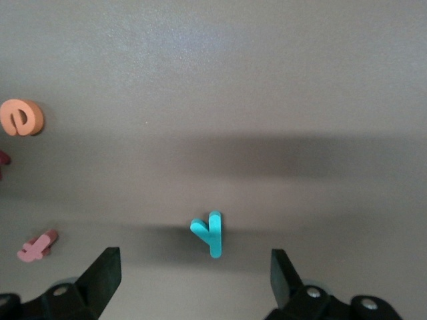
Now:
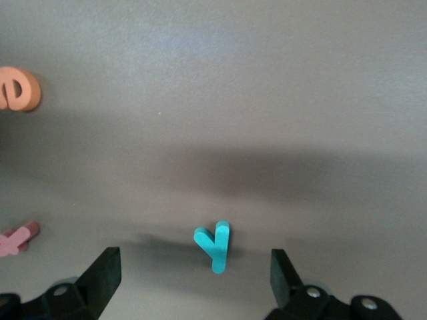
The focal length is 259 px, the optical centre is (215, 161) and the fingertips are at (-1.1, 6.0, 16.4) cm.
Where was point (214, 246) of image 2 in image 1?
[209, 235]
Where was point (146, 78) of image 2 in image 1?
[131, 93]
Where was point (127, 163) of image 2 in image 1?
[124, 169]
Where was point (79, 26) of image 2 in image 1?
[68, 55]
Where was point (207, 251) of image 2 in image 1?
[203, 239]
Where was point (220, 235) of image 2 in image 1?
[214, 225]
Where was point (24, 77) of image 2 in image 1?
[27, 106]
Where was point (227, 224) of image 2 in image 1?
[219, 214]
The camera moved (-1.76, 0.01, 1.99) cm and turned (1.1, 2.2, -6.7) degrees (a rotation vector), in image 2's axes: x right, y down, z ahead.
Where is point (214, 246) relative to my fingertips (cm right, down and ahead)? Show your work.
Match in image 1: (209, 235)
Lens distortion: small
Without the rotation = (209, 235) rotated by (-1.1, -2.2, 6.7) degrees = (190, 239)
Shift in x = 190 − 214 = -24 px
Pixels from centre = 190 − 215 = -25 px
Depth = (focal length × move right − pixels from centre × move ahead) ÷ shift = (259 × (-1.76) − (-25) × 1.99) ÷ (-24) = (-455.84 − (-49.75)) ÷ (-24) = -406.09 ÷ (-24) = 16.9 cm
Right of the camera = (x − centre x) × depth ÷ focal length = (214 − 215) × 16.9 ÷ 259 = -0.1 cm
Down from the camera = (y − centre y) × depth ÷ focal length = (246 − 161) × 16.9 ÷ 259 = 5.5 cm
From the fingertips = (right, down, depth) − fingertips = (-0.1, 5.5, 16.9) − (-1.1, 6.0, 16.4) = (1.0, -0.5, 0.5) cm
Between the fingers? maybe
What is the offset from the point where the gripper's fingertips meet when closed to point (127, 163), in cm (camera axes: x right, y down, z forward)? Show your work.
Match in image 1: (124, 169)
Lens distortion: small
Without the rotation = (124, 169) rotated by (-1.1, -2.2, 6.7) degrees = (112, 163)
Shift in x = 112 − 127 = -15 px
Pixels from centre = 112 − 215 = -103 px
Depth = (focal length × move right − pixels from centre × move ahead) ÷ shift = (259 × (-1.76) − (-103) × 1.99) ÷ (-15) = (-455.84 − (-204.97)) ÷ (-15) = -250.87 ÷ (-15) = 16.7 cm
Right of the camera = (x − centre x) × depth ÷ focal length = (127 − 215) × 16.7 ÷ 259 = -5.7 cm
Down from the camera = (y − centre y) × depth ÷ focal length = (163 − 161) × 16.7 ÷ 259 = 0.1 cm
From the fingertips = (right, down, depth) − fingertips = (-5.7, 0.1, 16.7) − (-1.1, 6.0, 16.4) = (-4.6, -5.9, 0.3) cm
Between the fingers? no
